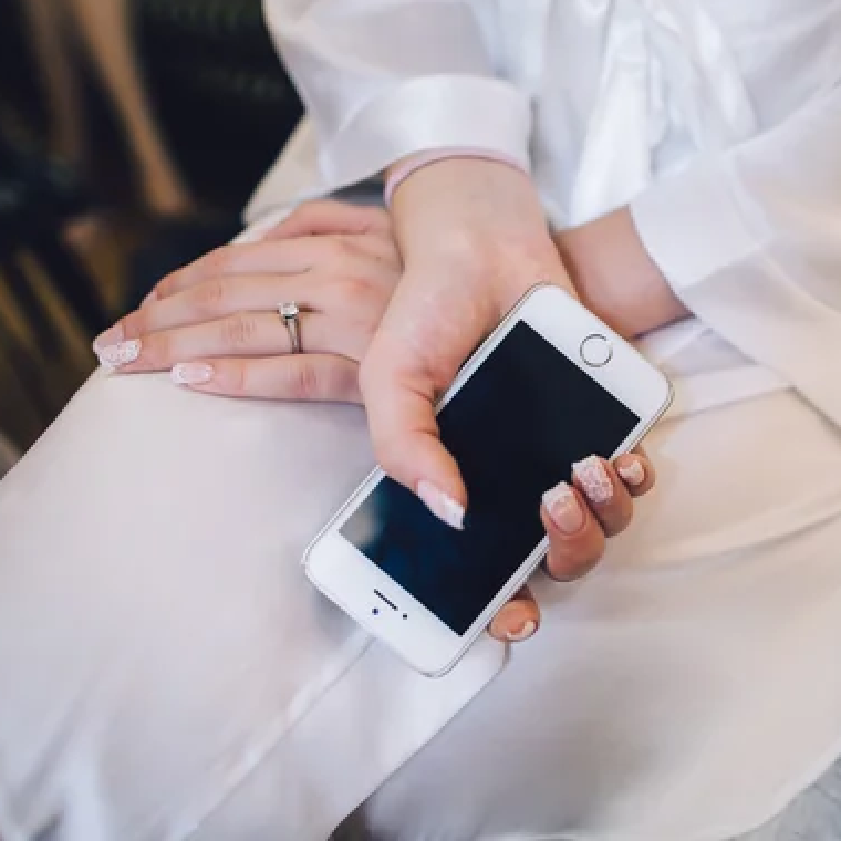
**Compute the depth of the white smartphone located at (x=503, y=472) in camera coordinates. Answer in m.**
About 0.489 meters

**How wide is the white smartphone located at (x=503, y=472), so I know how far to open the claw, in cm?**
About 4.9 centimeters

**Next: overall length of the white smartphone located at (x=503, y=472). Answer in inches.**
About 4.6 inches

